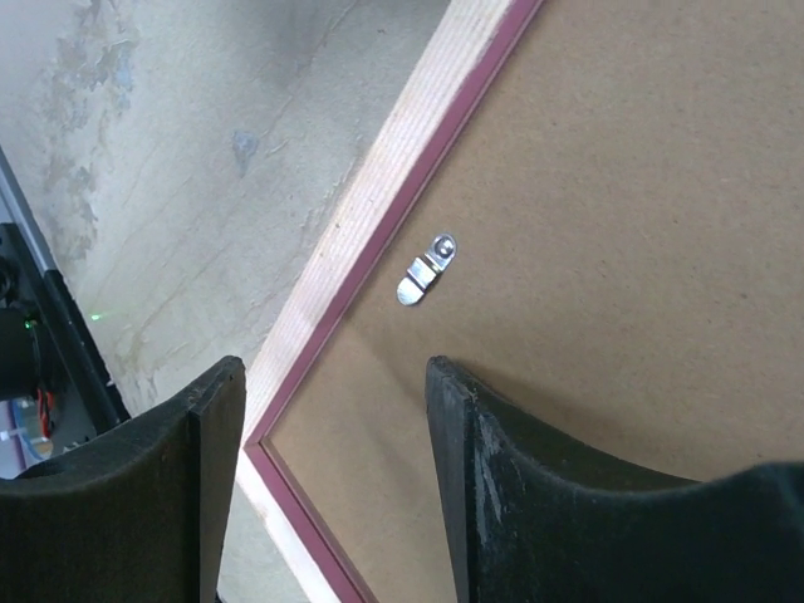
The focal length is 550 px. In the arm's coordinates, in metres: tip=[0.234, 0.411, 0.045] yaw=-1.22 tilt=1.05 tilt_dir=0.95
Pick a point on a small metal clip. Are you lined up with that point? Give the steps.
Small metal clip: pixel (426, 269)
Spot straight below the gripper: (397, 353)
Offset right in the image ~ 0.013 m
Offset up in the image ~ 0.026 m
Image right, in the arm's axes = (cos(yaw), sin(yaw)) = (cos(-1.22), sin(-1.22)) = (0.344, -0.939)
Image up, in the arm's axes = (-sin(yaw), cos(yaw)) = (0.939, 0.344)
Move = offset right * image right + offset up * image up = 0.013 * (0.344, -0.939) + 0.026 * (0.939, 0.344) = (0.029, -0.003) m
Goal = tip + move = (0.234, 0.411) + (0.029, -0.003) = (0.263, 0.408) m
Length of the move = sqrt(0.029**2 + (-0.003)**2) = 0.029 m
Lined up (within 0.02 m)? 0.029 >= 0.02, so no
